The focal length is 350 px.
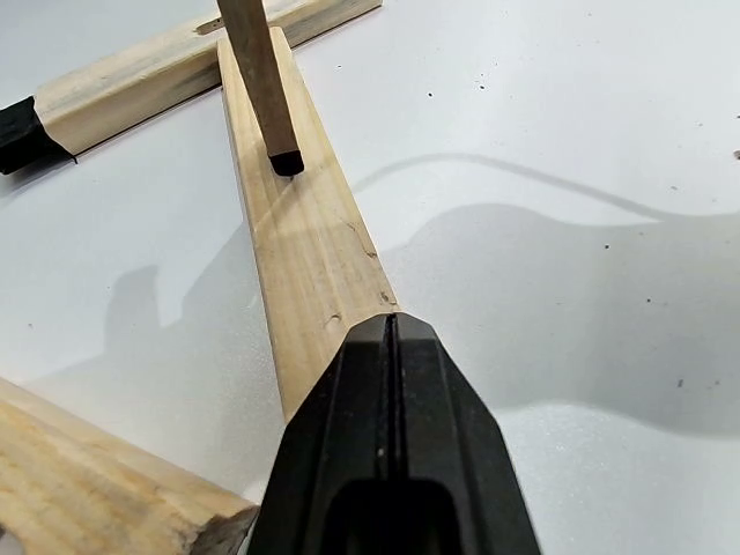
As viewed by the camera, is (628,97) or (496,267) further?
(628,97)

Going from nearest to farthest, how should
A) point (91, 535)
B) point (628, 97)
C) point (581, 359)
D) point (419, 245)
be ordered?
point (91, 535), point (581, 359), point (419, 245), point (628, 97)

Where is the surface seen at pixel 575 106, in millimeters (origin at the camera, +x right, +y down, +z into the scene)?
(96, -96, 174)

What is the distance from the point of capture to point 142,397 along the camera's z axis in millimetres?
115

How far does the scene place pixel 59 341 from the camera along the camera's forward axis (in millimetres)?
128

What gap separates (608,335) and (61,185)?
0.254 meters

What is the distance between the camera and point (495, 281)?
12.8 centimetres

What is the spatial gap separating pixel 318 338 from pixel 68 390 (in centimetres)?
9.1

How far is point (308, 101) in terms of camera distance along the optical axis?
159mm

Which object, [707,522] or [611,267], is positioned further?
[611,267]

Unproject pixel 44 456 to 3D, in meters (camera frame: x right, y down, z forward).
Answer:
(-0.083, 0.038, 0.085)

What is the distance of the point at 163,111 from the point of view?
0.649ft

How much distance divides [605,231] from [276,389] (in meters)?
0.134

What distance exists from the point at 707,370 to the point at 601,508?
0.055 metres

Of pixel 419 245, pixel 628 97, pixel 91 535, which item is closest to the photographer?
pixel 91 535

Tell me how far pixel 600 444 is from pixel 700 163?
135 mm

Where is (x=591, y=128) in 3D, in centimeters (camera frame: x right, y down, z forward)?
(9.9, -8.1, 16.5)

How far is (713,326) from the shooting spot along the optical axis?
113mm

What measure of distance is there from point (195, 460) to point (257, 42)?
0.400 feet

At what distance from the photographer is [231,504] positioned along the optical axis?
87 mm

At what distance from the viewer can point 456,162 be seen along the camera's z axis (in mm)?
161

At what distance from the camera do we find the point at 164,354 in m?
0.122

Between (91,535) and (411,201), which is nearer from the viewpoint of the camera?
(91,535)
